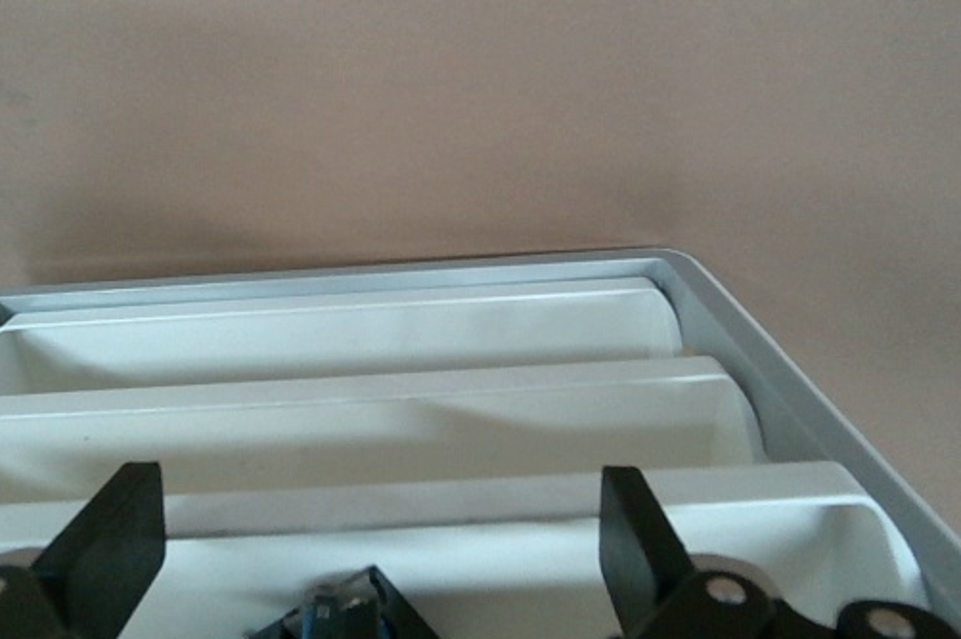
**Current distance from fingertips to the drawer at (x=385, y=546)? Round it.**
approx 0.01m

